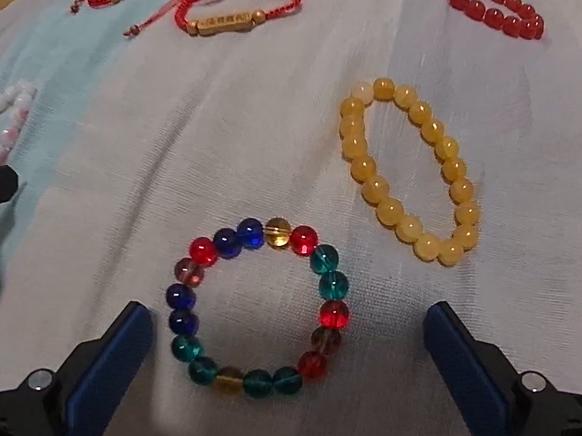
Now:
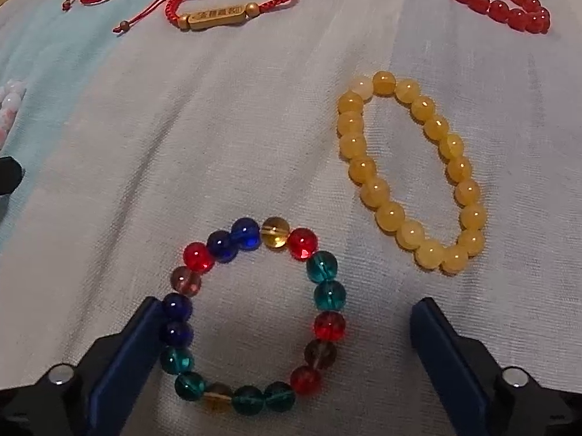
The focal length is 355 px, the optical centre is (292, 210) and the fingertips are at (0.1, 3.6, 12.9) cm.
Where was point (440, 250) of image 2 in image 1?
[437, 243]
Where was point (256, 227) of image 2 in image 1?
[259, 227]
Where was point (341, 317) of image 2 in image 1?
[345, 306]
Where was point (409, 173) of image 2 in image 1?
[407, 173]
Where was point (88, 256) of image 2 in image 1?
[101, 252]
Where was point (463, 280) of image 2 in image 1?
[459, 271]
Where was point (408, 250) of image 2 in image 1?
[407, 243]
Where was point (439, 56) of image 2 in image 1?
[436, 62]
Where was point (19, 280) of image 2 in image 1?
[32, 279]
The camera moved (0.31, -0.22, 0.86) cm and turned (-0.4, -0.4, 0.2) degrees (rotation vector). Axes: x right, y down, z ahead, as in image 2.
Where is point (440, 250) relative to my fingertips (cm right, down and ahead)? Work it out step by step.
In image 1: (437, 243)
Lens distortion: small
Corrected for the turn = (437, 243) rotated by (0.4, 0.4, -0.2) degrees = (440, 240)
Disparity in y = 240 - 250 = -10 px
Pixels from centre = 240 - 210 = 30 px
Depth = (focal length * move down - pixels from centre * move ahead) / disparity = (355 * (-0.22) - 30 * 0.86) / (-10) = (-78.1 - 25.8) / (-10) = -103.9 / (-10) = 10.4 cm
Right of the camera ≈ 4.6 cm
Down from the camera ≈ 1.3 cm
Offset = (right, down, depth) - fingertips = (4.6, 1.3, 10.4) - (0.1, 3.6, 12.9) = (4.5, -2.3, -2.5) cm
Between the fingers? no
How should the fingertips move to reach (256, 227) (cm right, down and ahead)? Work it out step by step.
In image 1: (259, 227)
Lens distortion: small
Corrected for the turn = (259, 227) rotated by (0.4, 0.4, -0.2) degrees = (262, 225)
Disparity in x = 262 - 256 = 6 px, too small to triangulate
Estimated depth ≈ 11.7 cm
Right of the camera = (x - centre x) * depth / focal length = (256 - 292) * 11.7 / 355 = -1.2 cm
Down from the camera = (y - centre y) * depth / focal length = (227 - 210) * 11.7 / 355 = 0.6 cm
Offset = (right, down, depth) - fingertips = (-1.2, 0.6, 11.7) - (0.1, 3.6, 12.9) = (-1.3, -3.0, -1.2) cm
Between the fingers? no
